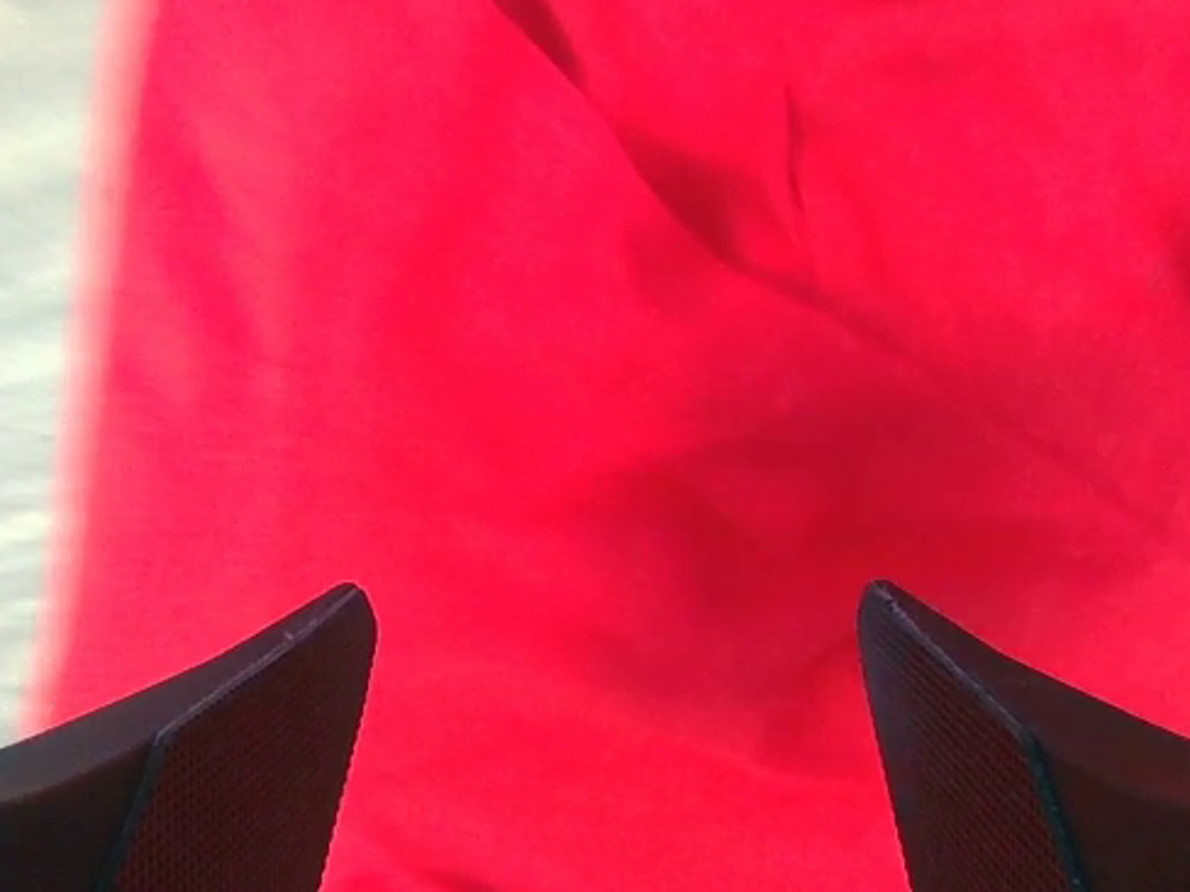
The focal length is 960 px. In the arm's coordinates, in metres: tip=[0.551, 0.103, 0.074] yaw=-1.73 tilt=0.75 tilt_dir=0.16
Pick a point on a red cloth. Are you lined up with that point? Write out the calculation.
Red cloth: at (618, 271)
Where the gripper would land if lowered vertically: (693, 529)
Error right in the picture ≈ -0.015 m
Error up in the picture ≈ 0.053 m
Picture right, in the arm's axes = (cos(yaw), sin(yaw)) = (cos(-1.73), sin(-1.73)) = (-0.159, -0.987)
Picture up, in the arm's axes = (-sin(yaw), cos(yaw)) = (0.987, -0.159)
Move = error right × picture right + error up × picture up = -0.015 × (-0.159, -0.987) + 0.053 × (0.987, -0.159) = (0.055, 0.006) m
Goal = tip + move = (0.551, 0.103) + (0.055, 0.006) = (0.606, 0.109) m
Distance to move = √(0.055² + 0.006²) = 0.055 m
Lined up (within 0.02 m)? 0.055 ≥ 0.02, so no
